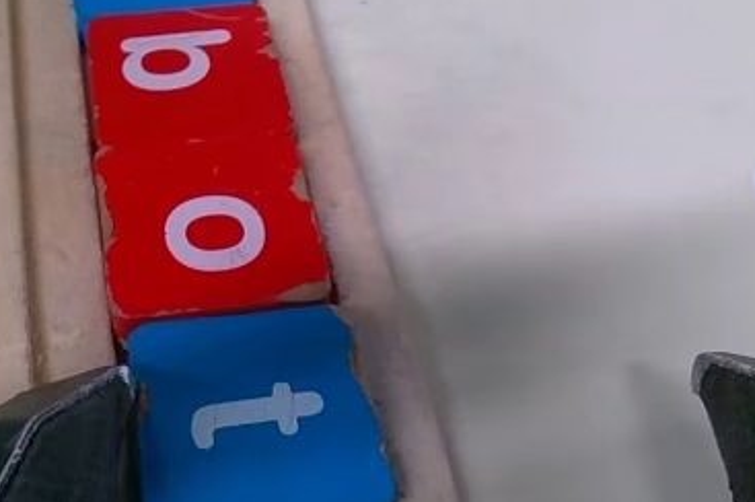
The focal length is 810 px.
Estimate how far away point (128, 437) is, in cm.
9.6
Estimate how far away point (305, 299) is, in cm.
11.2
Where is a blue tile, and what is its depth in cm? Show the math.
Pixel: (262, 441)
Endpoints: (141, 448), (373, 414)
Apparent span = sqrt((373 - 141)^2 + (448 - 414)^2) = 234 px
Actual span ≈ 3.0 cm
Distance = focal length * actual span / apparent span = 810 * 3.0 / 234 = 10.4 cm
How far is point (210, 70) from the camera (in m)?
0.13
